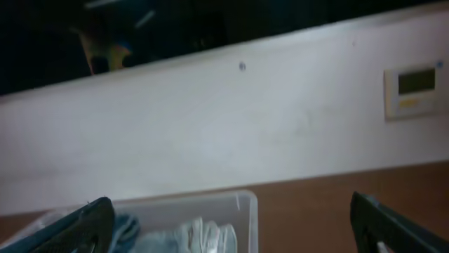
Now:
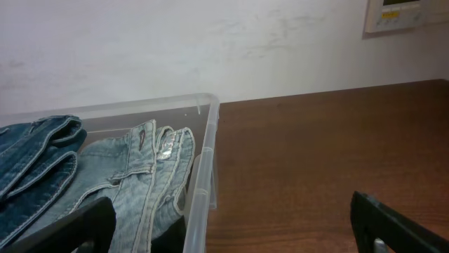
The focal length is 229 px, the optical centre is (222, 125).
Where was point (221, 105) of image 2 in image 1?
[254, 185]
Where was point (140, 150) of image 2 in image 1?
[189, 248]
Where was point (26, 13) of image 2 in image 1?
[96, 114]
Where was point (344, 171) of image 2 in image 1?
out of view
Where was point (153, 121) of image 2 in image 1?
[199, 218]
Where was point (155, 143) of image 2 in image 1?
[202, 242]
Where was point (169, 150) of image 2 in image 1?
[214, 248]
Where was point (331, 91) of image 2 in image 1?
[362, 171]
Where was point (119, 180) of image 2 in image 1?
out of view
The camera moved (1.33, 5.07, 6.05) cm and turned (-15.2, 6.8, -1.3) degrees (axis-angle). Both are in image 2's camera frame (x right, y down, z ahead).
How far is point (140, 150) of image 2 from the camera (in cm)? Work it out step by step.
In image 1: (189, 248)
Lens distortion: small
With the camera's turn undone = (189, 248) rotated by (15.2, -6.8, 1.3) degrees = (163, 179)
Disparity in y = 179 - 150 = 29 px
Pixels from centre = 179 - 125 = 54 px
Depth = (focal length * move down - pixels from centre * move ahead) / disparity = (229 * 5.07 - 54 * 6.05) / 29 = (1161.03 - 326.7) / 29 = 834.33 / 29 = 28.8 cm
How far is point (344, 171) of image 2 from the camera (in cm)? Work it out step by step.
In image 1: out of view, so can't triangulate
Estimated depth: about 34.7 cm
